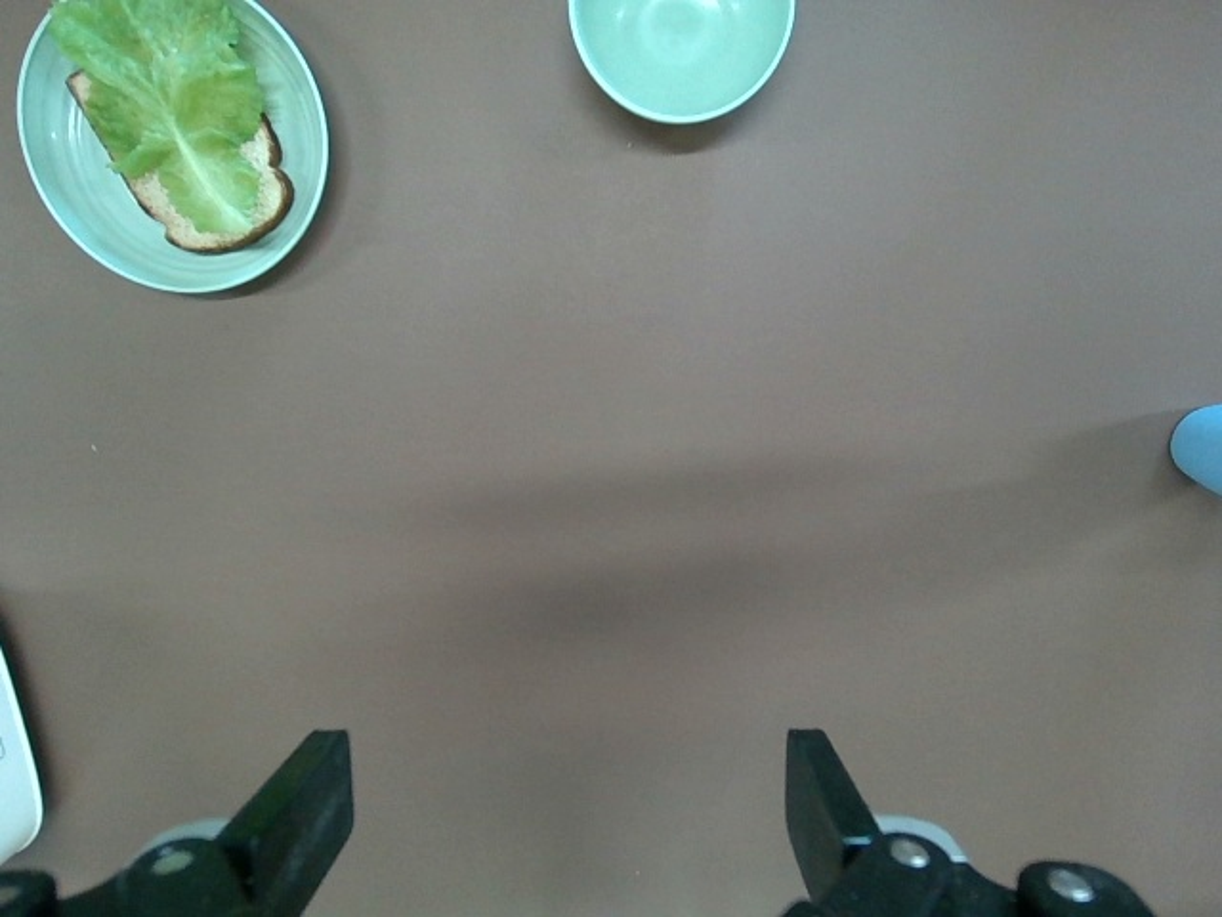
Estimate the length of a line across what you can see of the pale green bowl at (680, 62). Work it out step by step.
Physical size ~ 12.0 cm
Opposite edges: (583, 62), (778, 62)
Size in pixels = 778 - 583 = 195 px
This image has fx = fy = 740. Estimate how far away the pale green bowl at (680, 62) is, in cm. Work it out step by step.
Depth = focal length * physical size / size in pixels = 740 * 12.0 / 195 = 45.5 cm
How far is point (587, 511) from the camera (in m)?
0.557
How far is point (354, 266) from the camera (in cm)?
52.3
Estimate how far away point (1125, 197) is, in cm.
51.0
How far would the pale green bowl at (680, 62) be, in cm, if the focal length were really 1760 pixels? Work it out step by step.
Depth = focal length * physical size / size in pixels = 1760 * 12.0 / 195 = 108.3 cm
